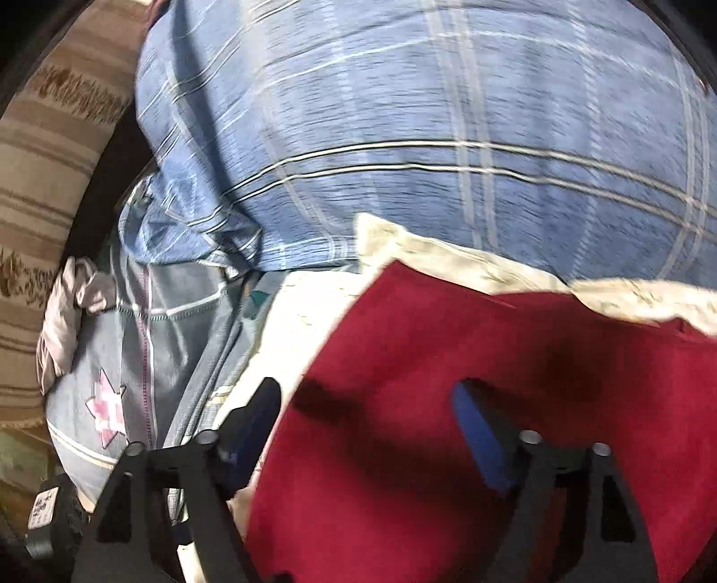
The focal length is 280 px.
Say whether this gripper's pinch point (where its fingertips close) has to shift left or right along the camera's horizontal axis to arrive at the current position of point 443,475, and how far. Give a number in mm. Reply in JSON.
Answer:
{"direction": "right", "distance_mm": 32}

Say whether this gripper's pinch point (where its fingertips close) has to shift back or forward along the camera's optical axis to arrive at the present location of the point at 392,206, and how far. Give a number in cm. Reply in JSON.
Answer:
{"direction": "forward", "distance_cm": 5.1}

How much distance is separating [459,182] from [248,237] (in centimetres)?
24.6

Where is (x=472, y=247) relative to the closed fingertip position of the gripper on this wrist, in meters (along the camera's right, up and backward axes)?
(0.071, 0.076, -0.041)

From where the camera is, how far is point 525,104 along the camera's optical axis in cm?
9.5

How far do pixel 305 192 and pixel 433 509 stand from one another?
0.229 metres

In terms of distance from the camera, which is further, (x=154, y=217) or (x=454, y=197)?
(x=154, y=217)

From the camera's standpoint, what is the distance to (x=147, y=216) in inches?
10.71

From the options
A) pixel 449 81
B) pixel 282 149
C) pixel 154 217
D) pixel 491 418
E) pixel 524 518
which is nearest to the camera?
pixel 524 518

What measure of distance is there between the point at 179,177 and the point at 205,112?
9.7 cm

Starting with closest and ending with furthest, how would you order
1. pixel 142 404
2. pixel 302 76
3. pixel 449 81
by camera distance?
pixel 449 81 → pixel 302 76 → pixel 142 404

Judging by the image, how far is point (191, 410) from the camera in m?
0.227

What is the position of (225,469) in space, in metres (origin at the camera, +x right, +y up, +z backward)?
(-0.041, -0.049, -0.065)

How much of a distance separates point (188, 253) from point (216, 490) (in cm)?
31.0

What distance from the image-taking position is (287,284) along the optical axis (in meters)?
0.265

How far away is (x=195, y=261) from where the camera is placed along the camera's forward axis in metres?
0.292

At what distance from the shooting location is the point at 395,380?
0.125 meters

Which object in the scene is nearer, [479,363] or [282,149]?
[479,363]

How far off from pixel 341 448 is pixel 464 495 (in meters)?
0.059

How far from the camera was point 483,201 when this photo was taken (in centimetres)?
14.5

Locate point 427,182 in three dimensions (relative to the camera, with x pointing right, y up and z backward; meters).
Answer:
(0.040, 0.077, -0.156)

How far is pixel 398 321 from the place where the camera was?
0.416ft

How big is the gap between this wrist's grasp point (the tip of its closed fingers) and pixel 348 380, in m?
0.008

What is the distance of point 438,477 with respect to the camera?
0.096 meters

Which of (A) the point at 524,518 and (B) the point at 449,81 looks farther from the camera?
(B) the point at 449,81

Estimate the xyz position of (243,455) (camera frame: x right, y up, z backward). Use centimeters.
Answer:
(-3.8, -4.6, -7.2)
